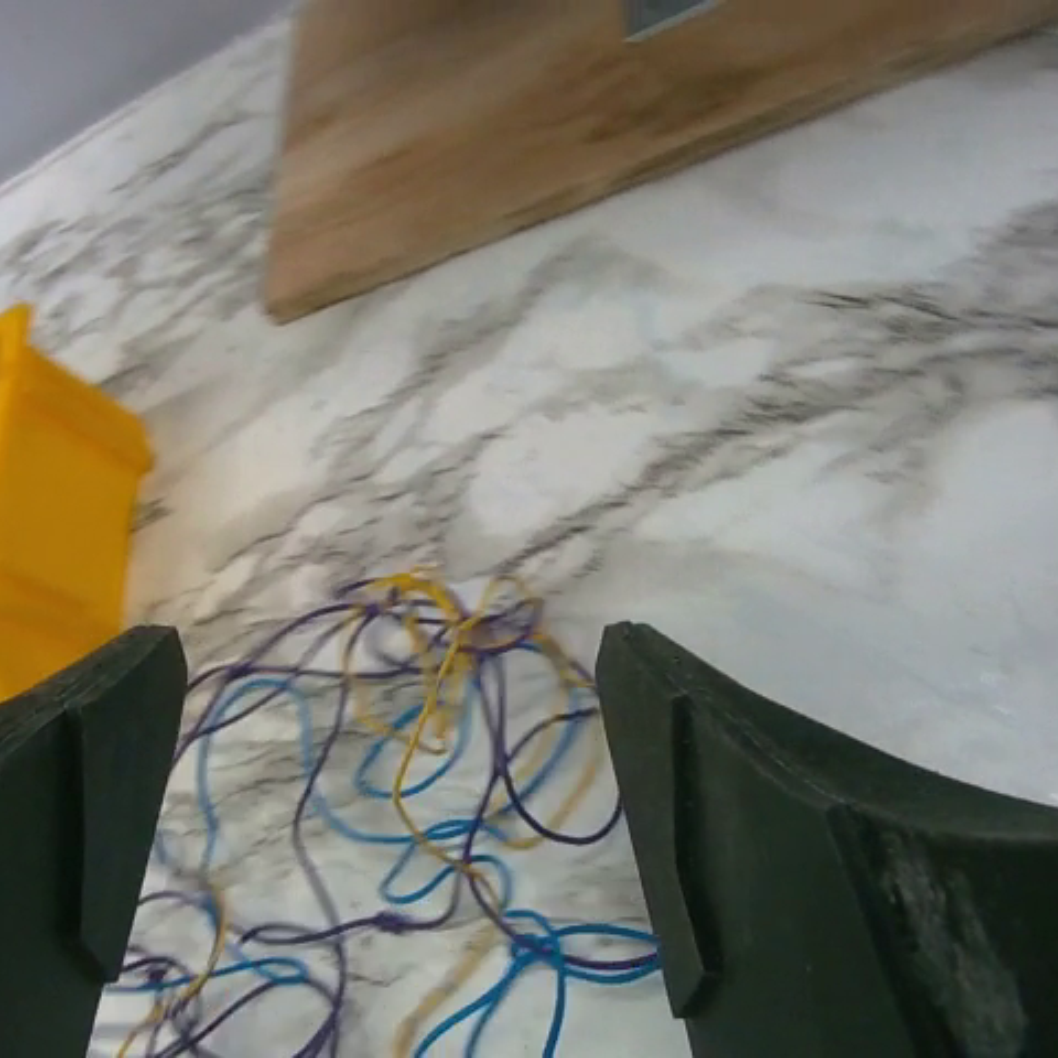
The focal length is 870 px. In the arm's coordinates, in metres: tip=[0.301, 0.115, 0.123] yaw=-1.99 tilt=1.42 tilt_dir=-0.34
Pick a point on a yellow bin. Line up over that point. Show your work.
Yellow bin: pixel (18, 457)
Going straight down, the gripper lands at: (602, 787)
Gap right in the picture: about -0.182 m
Gap up in the picture: about 0.129 m
Picture right, in the arm's axes = (cos(yaw), sin(yaw)) = (cos(-1.99), sin(-1.99)) = (-0.407, -0.913)
Picture up, in the arm's axes = (-sin(yaw), cos(yaw)) = (0.913, -0.407)
Move = gap right * picture right + gap up * picture up = -0.182 * (-0.407, -0.913) + 0.129 * (0.913, -0.407) = (0.192, 0.114) m
Target = tip + move = (0.301, 0.115) + (0.192, 0.114) = (0.493, 0.229) m
Length of the move = sqrt(0.192^2 + 0.114^2) = 0.223 m
Lined up to begin with (within 0.02 m)? 0.223 >= 0.02, so no
